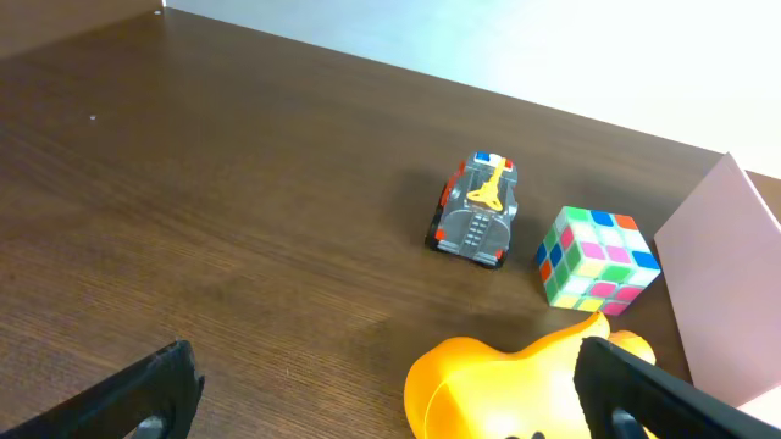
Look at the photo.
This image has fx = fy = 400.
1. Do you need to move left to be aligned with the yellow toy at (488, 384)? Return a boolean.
False
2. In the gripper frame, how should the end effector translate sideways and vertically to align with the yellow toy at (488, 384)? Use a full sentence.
The alignment correction needed for the yellow toy at (488, 384) in the end effector's frame is 4.6 cm to the right and 8.0 cm down.
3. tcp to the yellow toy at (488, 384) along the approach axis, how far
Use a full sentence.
The gripper's remaining advance to be level with the yellow toy at (488, 384) is 6.4 cm.
